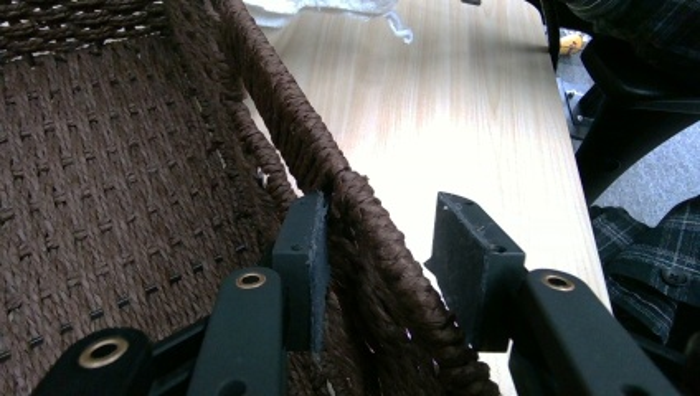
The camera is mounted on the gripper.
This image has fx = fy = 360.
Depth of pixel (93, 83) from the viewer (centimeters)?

Its depth is about 24.2 cm.

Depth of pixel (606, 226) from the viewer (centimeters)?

Its depth is about 33.4 cm.

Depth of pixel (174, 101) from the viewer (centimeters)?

Its depth is about 24.5 cm.

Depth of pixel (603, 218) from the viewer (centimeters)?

Its depth is about 34.2 cm.

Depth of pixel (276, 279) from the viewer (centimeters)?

Its depth is about 6.7 cm.

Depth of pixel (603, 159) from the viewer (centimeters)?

Its depth is about 45.1 cm.

